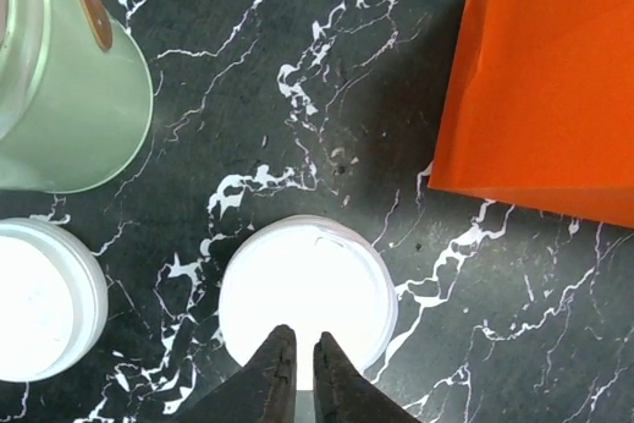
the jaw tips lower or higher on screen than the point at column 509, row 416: Higher.
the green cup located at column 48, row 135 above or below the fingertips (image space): Above.
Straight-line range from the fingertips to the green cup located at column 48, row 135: 12.5 cm.
